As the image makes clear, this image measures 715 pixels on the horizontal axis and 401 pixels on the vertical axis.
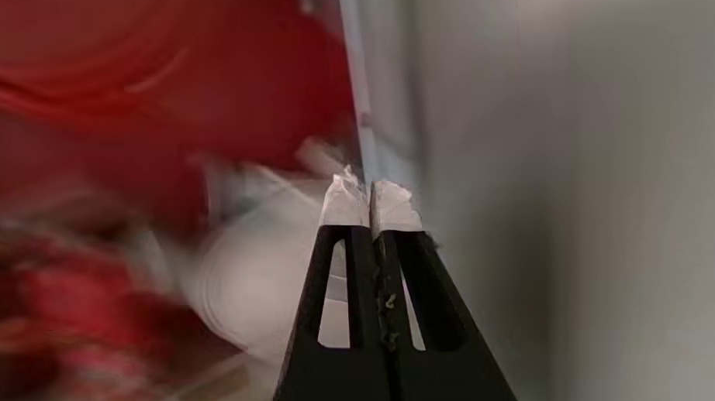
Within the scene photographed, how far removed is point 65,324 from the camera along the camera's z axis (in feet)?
1.802

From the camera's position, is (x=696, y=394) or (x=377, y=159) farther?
(x=377, y=159)

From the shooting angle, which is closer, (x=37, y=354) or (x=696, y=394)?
(x=696, y=394)

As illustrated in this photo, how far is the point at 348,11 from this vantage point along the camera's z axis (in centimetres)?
64.6

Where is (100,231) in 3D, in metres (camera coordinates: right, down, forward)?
(-0.307, 0.036, 0.577)

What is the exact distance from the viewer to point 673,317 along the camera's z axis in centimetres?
42.3

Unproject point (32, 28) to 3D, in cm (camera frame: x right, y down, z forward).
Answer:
(-32.8, -17.4, 48.8)

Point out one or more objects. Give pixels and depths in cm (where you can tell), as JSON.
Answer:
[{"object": "cabinet", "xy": [82, 88], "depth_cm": 53.8}, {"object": "red valve", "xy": [59, 306]}]

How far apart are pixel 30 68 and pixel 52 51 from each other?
0.094 ft

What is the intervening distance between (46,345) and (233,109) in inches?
14.08

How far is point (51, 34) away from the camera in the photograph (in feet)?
1.632

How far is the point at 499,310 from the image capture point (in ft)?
1.956

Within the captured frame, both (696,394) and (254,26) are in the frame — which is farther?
(254,26)

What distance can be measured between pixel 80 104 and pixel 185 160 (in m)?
0.137

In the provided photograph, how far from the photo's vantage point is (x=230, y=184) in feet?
2.097

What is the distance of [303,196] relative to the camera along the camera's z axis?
0.662m

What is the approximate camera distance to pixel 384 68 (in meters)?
0.654

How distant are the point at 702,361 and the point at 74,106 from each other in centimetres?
65.0
